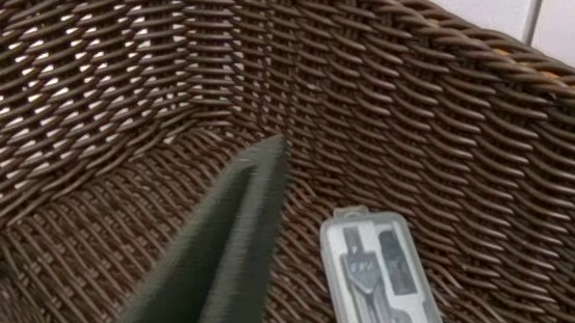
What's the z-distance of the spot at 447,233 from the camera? roughly 273 millimetres
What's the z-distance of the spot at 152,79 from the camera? roughly 333 millimetres
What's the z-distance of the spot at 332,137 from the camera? roughly 306 millimetres
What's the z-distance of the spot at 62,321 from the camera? roughly 261 millimetres
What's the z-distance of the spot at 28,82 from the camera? roughly 296 millimetres
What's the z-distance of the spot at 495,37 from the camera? roughly 238 millimetres
